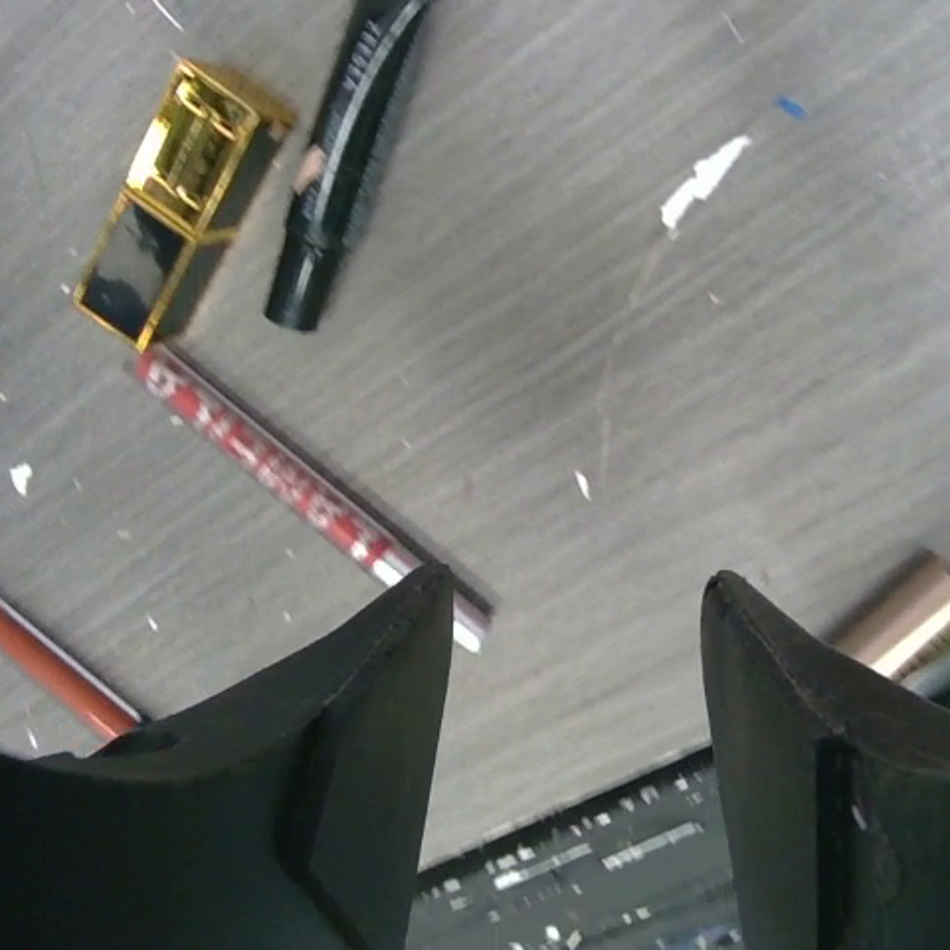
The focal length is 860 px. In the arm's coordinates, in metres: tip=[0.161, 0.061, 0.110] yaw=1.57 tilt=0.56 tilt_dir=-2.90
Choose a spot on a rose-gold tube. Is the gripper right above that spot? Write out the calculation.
Rose-gold tube: pixel (899, 634)
Going straight down, the gripper lands at: (630, 431)
Gap right in the picture: about 0.080 m
Gap up in the picture: about -0.055 m
Picture right, in the arm's axes = (cos(yaw), sin(yaw)) = (cos(1.57), sin(1.57)) = (0.001, 1.000)
Picture up, in the arm's axes = (-sin(yaw), cos(yaw)) = (-1.000, 0.001)
Move = gap right * picture right + gap up * picture up = 0.080 * (0.001, 1.000) + (-0.055) * (-1.000, 0.001) = (0.055, 0.080) m
Target = tip + move = (0.161, 0.061) + (0.055, 0.080) = (0.216, 0.141) m
Length of the move = sqrt(0.055^2 + 0.080^2) = 0.097 m
Lined up (within 0.02 m)? 0.097 >= 0.02, so no
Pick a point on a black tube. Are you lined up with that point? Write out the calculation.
Black tube: pixel (357, 119)
Going straight down, the gripper lands at: (630, 431)
Gap right in the picture: about -0.066 m
Gap up in the picture: about 0.082 m
Picture right, in the arm's axes = (cos(yaw), sin(yaw)) = (cos(1.57), sin(1.57)) = (0.001, 1.000)
Picture up, in the arm's axes = (-sin(yaw), cos(yaw)) = (-1.000, 0.001)
Move = gap right * picture right + gap up * picture up = -0.066 * (0.001, 1.000) + 0.082 * (-1.000, 0.001) = (-0.082, -0.066) m
Target = tip + move = (0.161, 0.061) + (-0.082, -0.066) = (0.079, -0.005) m
Length of the move = sqrt((-0.082)^2 + (-0.066)^2) = 0.105 m
Lined up (within 0.02 m)? 0.105 >= 0.02, so no
